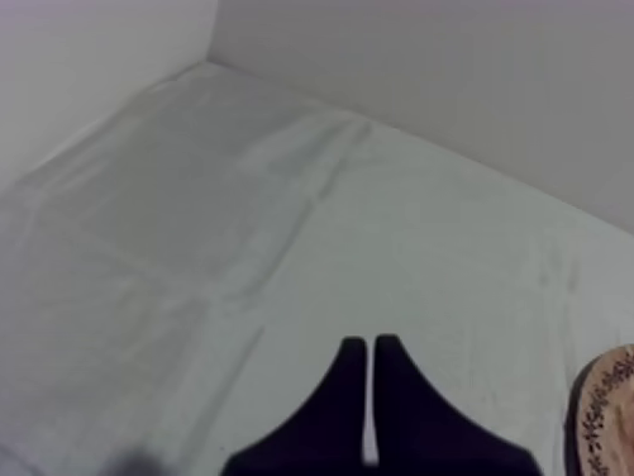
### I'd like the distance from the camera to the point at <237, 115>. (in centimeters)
approximately 58.7 cm

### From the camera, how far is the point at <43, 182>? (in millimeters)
approximately 425 mm

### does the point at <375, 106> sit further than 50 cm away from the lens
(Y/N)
Y

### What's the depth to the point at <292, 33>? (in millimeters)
approximately 640 mm

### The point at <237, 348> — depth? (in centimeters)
approximately 33.1 cm

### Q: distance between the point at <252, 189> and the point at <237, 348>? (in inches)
approximately 7.6 in

